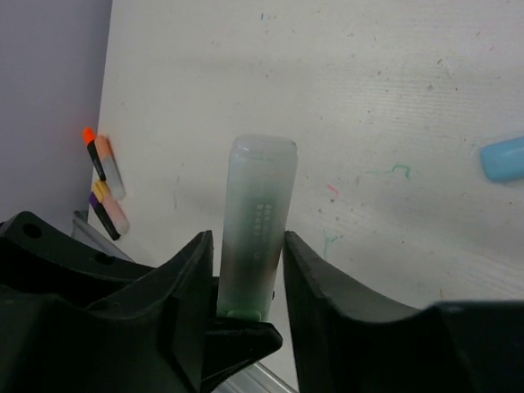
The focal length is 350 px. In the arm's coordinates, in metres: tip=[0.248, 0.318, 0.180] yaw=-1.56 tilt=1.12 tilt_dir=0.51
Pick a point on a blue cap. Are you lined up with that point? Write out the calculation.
Blue cap: at (505, 159)
Where the gripper would land if lowered vertically: (246, 225)
Gap right in the image ≈ 0.069 m
Gap up in the image ≈ 0.034 m
Image right, in the arm's axes = (cos(yaw), sin(yaw)) = (cos(-1.56), sin(-1.56)) = (0.011, -1.000)
Image up, in the arm's axes = (-sin(yaw), cos(yaw)) = (1.000, 0.011)
Move = gap right × image right + gap up × image up = 0.069 × (0.011, -1.000) + 0.034 × (1.000, 0.011) = (0.035, -0.069) m
Target = tip + move = (0.248, 0.318) + (0.035, -0.069) = (0.283, 0.249) m
Length of the move = √(0.035² + (-0.069)²) = 0.077 m
Lined up (within 0.02 m)? 0.077 ≥ 0.02, so no
